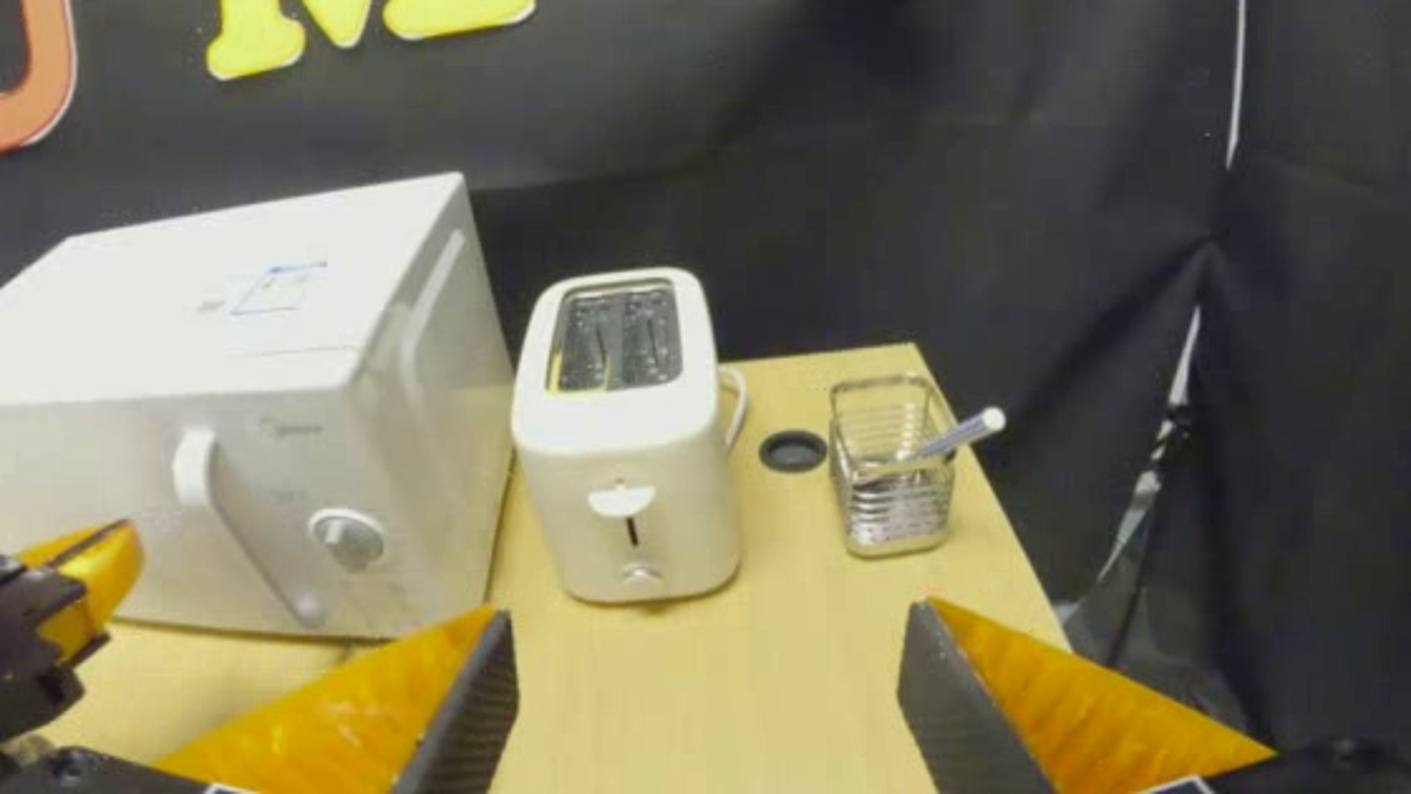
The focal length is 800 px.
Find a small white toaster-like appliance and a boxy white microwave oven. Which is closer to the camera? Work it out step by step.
Small white toaster-like appliance: at (616, 412), depth ≈ 45.1 cm
Boxy white microwave oven: at (222, 381), depth ≈ 36.2 cm
Comparison: 36.2 < 45.1
Closer to the camera: boxy white microwave oven
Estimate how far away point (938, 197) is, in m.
0.789
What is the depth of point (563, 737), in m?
0.413
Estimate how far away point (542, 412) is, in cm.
45.9
